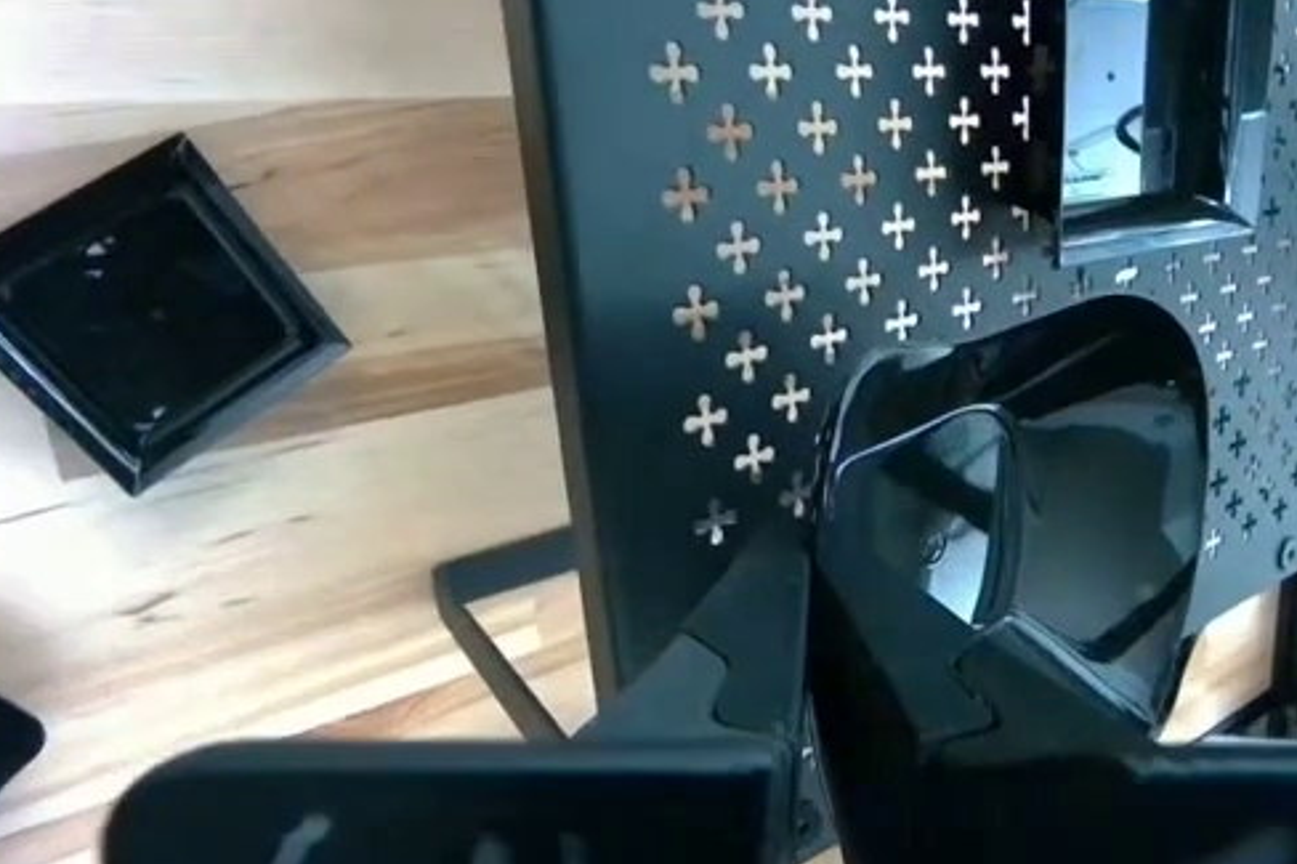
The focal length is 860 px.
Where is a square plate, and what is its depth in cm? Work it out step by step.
Position in the image: (128, 301)
Opposite edges: (28, 395), (249, 221)
Apparent span = sqrt((249 - 28)^2 + (395 - 221)^2) = 281 px
True span ≈ 6.3 cm
Depth = focal length * true span / apparent span = 860 * 6.3 / 281 = 19.3 cm
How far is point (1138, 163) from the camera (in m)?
0.164
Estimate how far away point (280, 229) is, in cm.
22.5
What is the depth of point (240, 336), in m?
0.221
